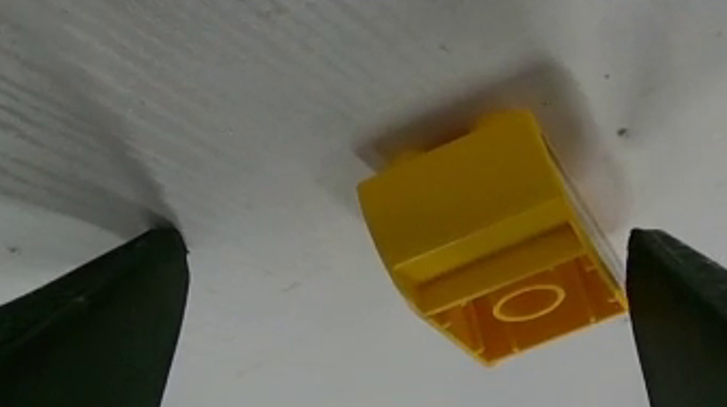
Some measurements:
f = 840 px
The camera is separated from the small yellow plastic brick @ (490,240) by 13.5 cm.
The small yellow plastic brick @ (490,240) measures 3.2 cm across.
